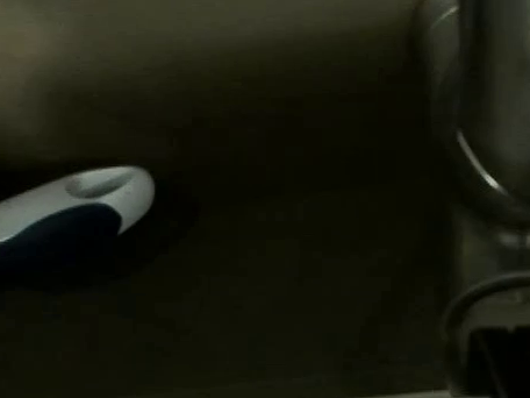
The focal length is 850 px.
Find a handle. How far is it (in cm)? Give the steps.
Location: (83, 207)
Edges: (11, 198), (23, 264)
Span in pixels = sqrt((23 - 11)^2 + (264 - 198)^2) = 67 px
Physical span ≈ 2.8 cm
Distance = focal length * physical span / span in pixels = 850 * 2.8 / 67 = 35.5 cm
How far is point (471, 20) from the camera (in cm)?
13.0
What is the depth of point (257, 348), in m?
0.383
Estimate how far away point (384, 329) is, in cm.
37.4
